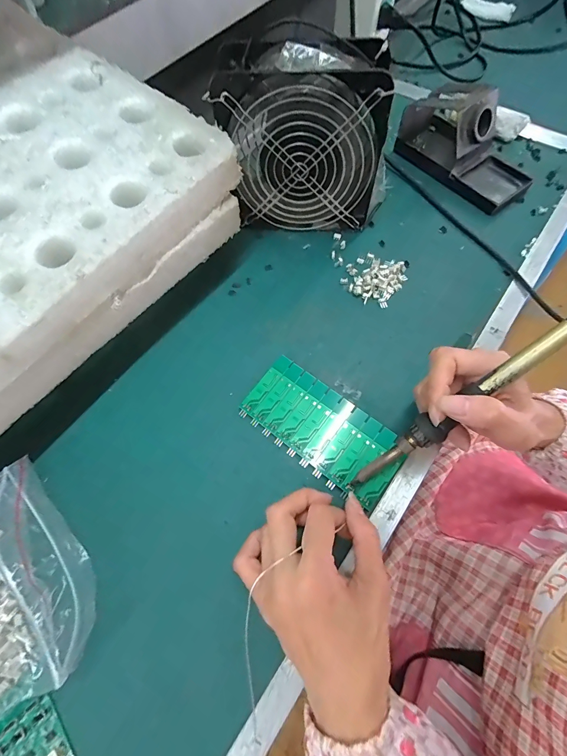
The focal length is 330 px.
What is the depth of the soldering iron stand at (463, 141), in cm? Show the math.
Endpoints: (408, 105), (530, 185)
Real size ~ 17.0 cm
Size in pixels = sqrt((530 - 408)**2 + (185 - 105)**2) = 146 px
Depth = focal length * real size / size in pixels = 330 * 17.0 / 146 = 38.4 cm
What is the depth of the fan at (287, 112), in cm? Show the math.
Endpoints: (298, 19), (298, 231)
Real size ~ 20.9 cm
Size in pixels = 231 - 19 = 212 px
Depth = focal length * real size / size in pixels = 330 * 20.9 / 212 = 32.5 cm
